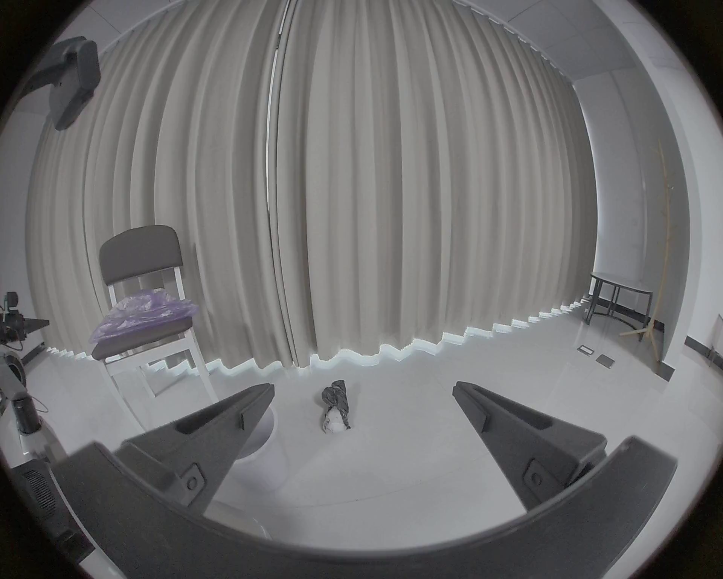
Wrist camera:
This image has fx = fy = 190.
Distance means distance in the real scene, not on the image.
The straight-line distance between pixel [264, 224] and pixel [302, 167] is 309 millimetres.
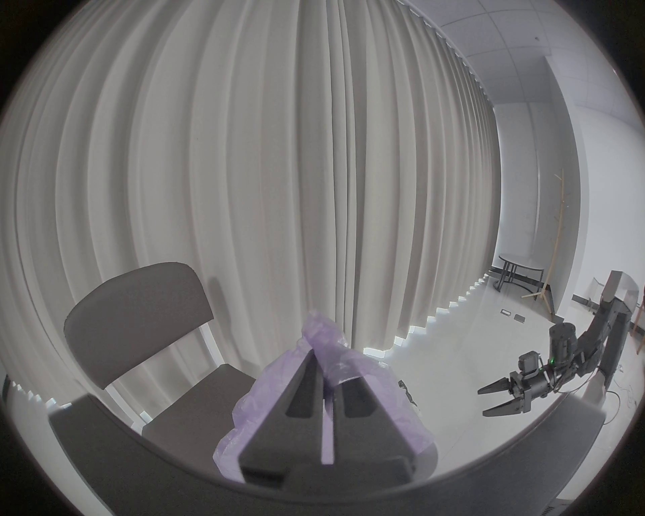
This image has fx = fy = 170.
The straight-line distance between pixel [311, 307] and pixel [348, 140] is 684 millimetres.
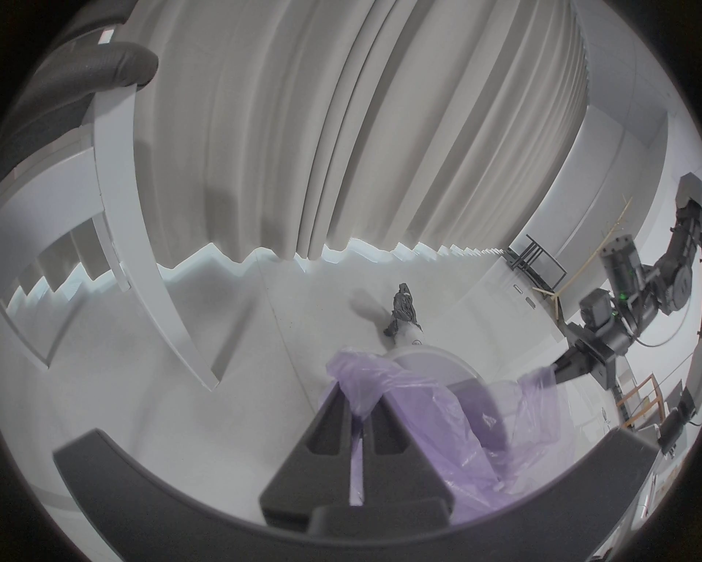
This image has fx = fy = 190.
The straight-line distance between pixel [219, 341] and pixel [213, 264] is 258 millimetres.
